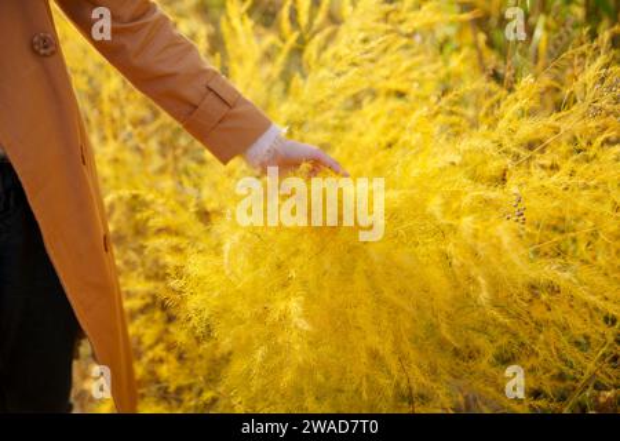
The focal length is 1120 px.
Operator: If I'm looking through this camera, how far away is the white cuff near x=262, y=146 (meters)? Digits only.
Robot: 1.82
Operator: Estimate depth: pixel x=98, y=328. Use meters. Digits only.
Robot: 1.84
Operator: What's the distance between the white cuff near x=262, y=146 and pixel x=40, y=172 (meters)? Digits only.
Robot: 0.35
